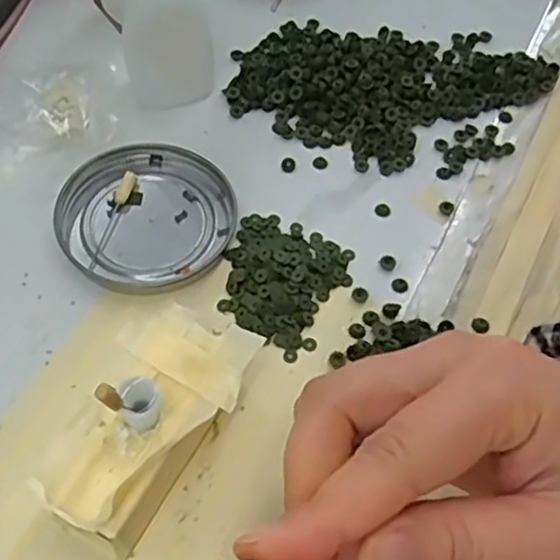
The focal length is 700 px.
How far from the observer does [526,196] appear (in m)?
0.333

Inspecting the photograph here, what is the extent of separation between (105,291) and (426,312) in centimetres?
13.8

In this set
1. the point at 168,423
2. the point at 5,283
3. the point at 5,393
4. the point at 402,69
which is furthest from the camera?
the point at 402,69

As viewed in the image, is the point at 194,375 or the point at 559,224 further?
the point at 559,224

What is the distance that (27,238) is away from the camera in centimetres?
31.1

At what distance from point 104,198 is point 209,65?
0.089 meters

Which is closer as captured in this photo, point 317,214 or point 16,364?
point 16,364

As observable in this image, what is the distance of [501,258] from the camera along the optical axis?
12.39 inches

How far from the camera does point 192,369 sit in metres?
0.245

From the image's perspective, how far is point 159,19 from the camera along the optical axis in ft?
1.077

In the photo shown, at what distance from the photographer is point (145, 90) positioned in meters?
0.356

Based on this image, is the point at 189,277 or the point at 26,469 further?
the point at 189,277

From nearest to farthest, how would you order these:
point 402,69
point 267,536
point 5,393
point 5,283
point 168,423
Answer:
1. point 267,536
2. point 168,423
3. point 5,393
4. point 5,283
5. point 402,69

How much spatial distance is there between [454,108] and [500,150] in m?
0.033

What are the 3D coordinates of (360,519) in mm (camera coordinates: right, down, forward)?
(19, 56, 163)

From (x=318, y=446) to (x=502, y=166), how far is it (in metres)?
0.223

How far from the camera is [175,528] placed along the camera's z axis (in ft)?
0.811

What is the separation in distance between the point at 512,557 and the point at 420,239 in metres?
0.175

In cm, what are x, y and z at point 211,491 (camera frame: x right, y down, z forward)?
(-2.5, 7.8, 25.5)

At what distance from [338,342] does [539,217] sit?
0.117m

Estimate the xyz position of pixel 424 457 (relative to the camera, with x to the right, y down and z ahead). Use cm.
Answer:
(3.5, 4.3, 16.9)

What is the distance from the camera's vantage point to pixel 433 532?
0.561 feet

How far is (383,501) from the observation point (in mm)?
165
